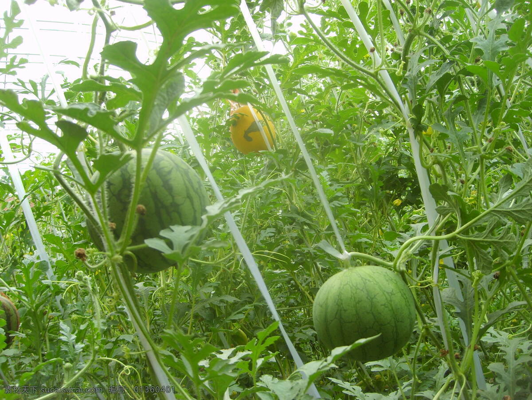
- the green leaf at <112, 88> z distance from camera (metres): 0.973
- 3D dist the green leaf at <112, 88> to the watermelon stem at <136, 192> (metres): 0.159
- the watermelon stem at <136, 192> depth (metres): 0.916
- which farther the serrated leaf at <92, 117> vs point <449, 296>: point <449, 296>
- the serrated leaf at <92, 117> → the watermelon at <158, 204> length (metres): 0.226
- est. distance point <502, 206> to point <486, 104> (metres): 0.242
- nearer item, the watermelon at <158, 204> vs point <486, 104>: watermelon at <158, 204>
